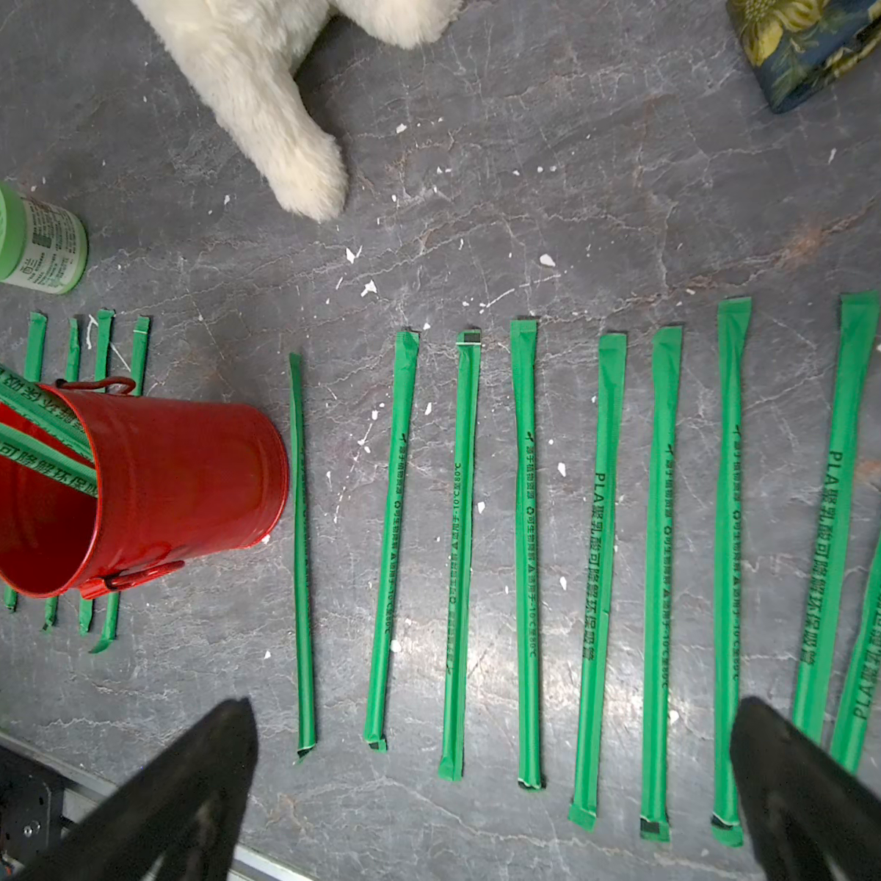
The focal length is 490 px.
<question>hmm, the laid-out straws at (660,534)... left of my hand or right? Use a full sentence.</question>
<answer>To reach the laid-out straws at (660,534), the hand has to go right.</answer>
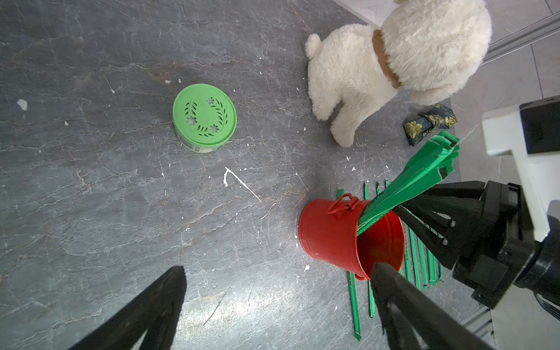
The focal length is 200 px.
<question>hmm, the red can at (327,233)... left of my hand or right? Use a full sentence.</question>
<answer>To reach the red can at (327,233), the hand has to go right.</answer>
